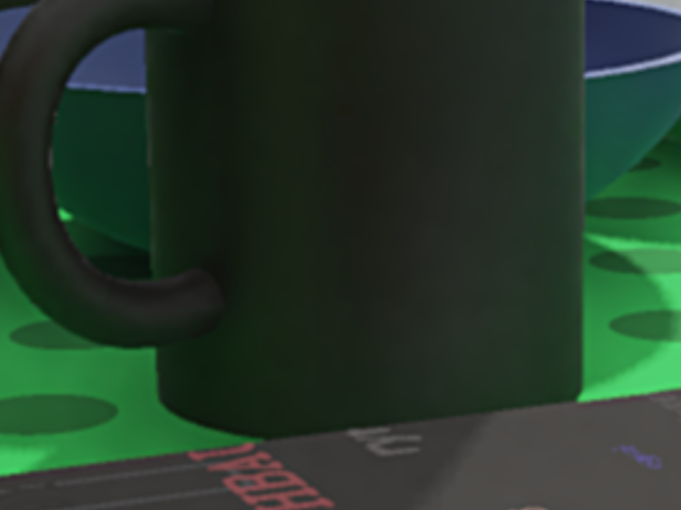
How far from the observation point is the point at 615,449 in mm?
339

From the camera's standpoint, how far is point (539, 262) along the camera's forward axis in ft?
1.33

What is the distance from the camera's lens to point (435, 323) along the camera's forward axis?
39.7 cm

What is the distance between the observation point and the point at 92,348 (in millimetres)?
460

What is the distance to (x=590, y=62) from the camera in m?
0.58

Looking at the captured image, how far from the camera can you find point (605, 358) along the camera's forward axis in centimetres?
44.7

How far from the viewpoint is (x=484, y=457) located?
337 mm

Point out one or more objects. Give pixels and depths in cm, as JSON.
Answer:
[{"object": "mug", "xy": [326, 144], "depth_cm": 39.1}]
